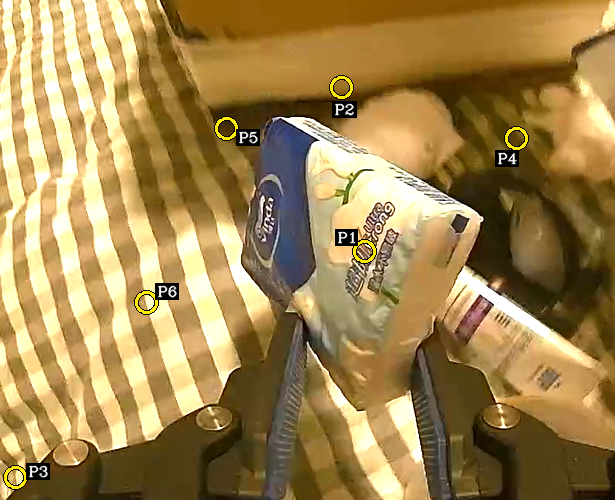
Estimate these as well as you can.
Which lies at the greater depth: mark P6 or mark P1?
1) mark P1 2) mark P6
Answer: 2)
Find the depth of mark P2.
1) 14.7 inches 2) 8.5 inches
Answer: 2)
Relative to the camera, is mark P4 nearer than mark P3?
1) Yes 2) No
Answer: 2)
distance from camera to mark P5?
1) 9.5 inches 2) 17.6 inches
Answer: 1)
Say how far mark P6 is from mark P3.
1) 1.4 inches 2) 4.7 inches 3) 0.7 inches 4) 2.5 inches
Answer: 2)
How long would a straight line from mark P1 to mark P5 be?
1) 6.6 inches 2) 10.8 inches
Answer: 1)
